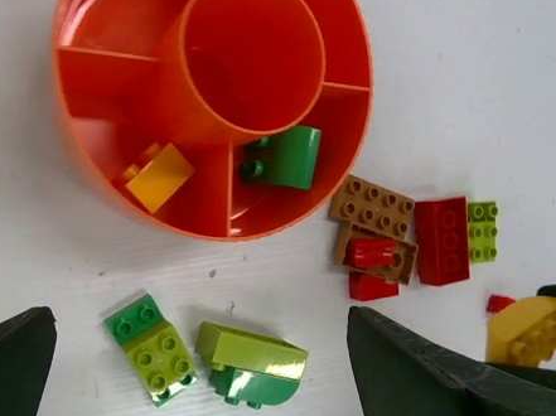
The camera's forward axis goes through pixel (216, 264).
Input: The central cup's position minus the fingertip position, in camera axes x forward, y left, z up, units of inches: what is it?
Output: [4.5, -0.7, 4.6]
